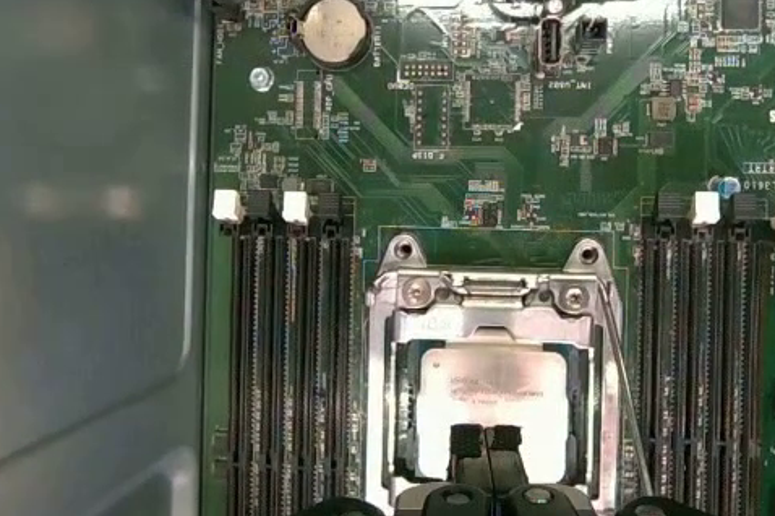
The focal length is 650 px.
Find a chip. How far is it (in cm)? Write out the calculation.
Location: (741, 7)
Opposite edges: (720, 11), (761, 11)
Size in pixels = 761 − 720 = 41 px
Real size ≈ 1.2 cm
Distance = focal length × real size ÷ size in pixels = 650 × 1.2 ÷ 41 = 19.0 cm
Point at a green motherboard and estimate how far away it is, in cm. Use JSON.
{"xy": [749, 132], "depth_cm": 19.1}
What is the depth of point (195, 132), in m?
0.20
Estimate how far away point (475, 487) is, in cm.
11.6
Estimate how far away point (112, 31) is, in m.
0.15
